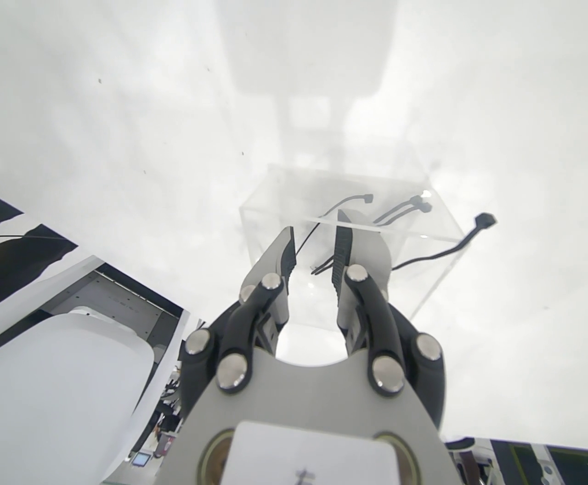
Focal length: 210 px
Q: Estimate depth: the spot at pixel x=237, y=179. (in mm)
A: ~130 millimetres
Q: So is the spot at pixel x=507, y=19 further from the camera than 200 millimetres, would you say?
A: No
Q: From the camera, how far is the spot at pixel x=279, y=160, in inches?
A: ~4.6 inches
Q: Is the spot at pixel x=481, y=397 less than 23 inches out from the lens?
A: Yes
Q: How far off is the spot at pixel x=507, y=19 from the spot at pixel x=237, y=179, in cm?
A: ~13.5 centimetres
